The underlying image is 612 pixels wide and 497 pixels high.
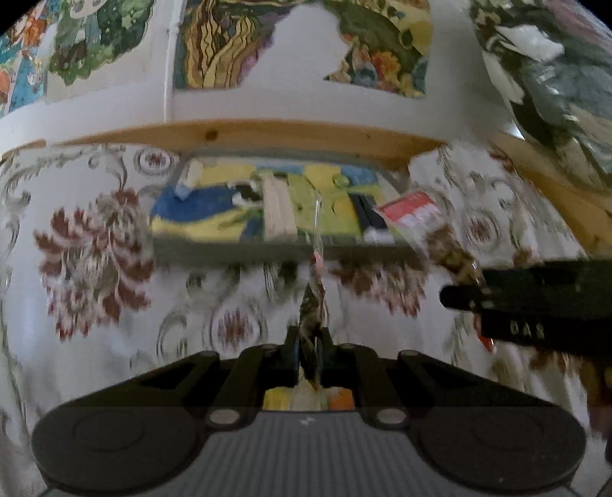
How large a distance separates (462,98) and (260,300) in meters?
0.672

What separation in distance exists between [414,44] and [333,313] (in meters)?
0.601

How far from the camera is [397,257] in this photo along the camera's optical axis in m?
0.330

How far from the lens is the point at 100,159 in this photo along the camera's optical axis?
0.288m

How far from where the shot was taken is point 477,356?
0.879 feet

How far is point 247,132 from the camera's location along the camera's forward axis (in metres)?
0.441

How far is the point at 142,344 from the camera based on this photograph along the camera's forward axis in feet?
0.792

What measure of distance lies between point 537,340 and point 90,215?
0.409m

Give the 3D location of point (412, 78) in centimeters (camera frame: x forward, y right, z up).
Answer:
(50.0, 23.2, 41.6)

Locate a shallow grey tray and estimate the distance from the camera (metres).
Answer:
[275,250], 0.295 metres

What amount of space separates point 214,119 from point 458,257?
0.438 meters

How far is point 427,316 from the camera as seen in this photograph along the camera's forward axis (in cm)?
29.1

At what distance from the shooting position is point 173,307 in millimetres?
274

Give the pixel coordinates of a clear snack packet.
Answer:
(313, 306)

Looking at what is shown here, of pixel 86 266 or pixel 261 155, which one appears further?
pixel 261 155

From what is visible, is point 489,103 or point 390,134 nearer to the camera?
point 390,134

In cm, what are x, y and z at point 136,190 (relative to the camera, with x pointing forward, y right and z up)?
(30.9, -22.2, 9.8)

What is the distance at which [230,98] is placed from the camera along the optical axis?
0.456m

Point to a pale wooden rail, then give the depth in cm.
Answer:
(267, 133), 45.0 cm

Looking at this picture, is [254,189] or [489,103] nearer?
[254,189]
